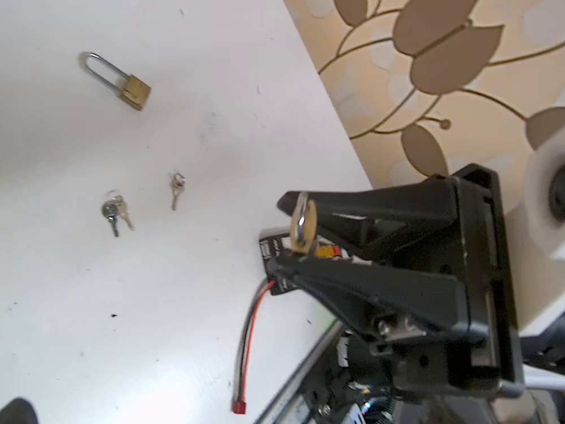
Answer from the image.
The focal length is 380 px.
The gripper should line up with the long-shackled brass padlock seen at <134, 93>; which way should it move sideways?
left
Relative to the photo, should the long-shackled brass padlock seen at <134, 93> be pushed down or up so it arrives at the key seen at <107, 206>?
down
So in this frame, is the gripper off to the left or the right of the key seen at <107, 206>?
right
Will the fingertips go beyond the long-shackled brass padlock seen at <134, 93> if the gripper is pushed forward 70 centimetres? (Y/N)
Y
